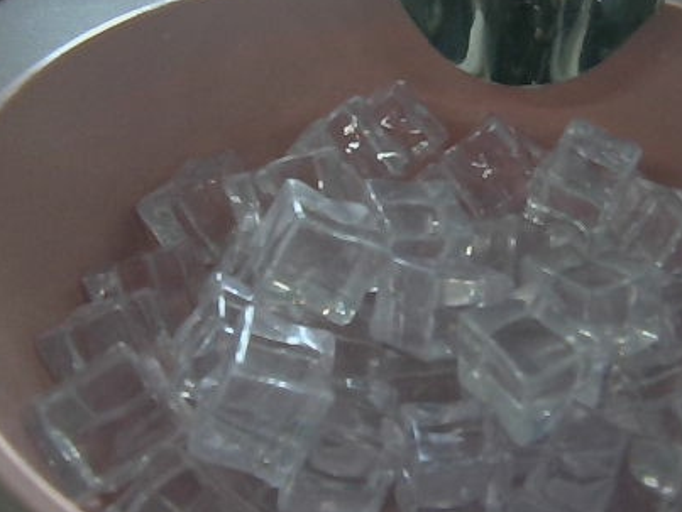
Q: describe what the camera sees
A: A pinkish bowl full of clear ice-like cubes, with a dark shiny rounded object at the top edge.
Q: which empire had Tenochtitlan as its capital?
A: the Aztec Empire
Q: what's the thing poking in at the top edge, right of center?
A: a dark, shiny rounded object
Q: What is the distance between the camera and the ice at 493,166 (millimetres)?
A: about 232 mm
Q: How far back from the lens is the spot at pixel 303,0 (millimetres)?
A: about 229 mm
